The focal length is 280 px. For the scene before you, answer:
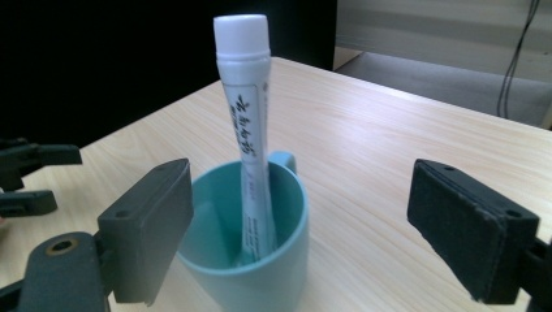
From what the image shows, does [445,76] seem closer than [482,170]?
No

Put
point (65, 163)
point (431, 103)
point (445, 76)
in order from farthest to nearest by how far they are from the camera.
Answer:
point (445, 76), point (431, 103), point (65, 163)

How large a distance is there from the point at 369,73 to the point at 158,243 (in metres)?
2.038

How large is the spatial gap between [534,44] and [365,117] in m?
1.104

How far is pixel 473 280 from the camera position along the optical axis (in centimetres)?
7.1

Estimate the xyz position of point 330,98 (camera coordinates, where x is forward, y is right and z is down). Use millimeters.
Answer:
(448, 86, -91)

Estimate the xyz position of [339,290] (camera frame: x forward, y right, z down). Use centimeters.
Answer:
(22.1, 5.0, 10.6)

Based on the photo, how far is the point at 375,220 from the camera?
0.869 feet

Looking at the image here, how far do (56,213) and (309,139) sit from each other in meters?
0.326

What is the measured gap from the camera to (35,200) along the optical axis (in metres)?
0.243

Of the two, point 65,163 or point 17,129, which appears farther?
point 17,129

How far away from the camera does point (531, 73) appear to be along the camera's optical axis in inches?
42.59

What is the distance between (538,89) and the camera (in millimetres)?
1406

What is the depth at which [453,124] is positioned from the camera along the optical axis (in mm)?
356

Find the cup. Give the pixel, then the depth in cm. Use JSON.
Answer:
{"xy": [251, 273], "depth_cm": 14.2}

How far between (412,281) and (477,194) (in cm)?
17.7

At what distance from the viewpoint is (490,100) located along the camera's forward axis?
58.01 inches

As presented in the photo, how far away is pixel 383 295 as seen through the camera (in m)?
0.214
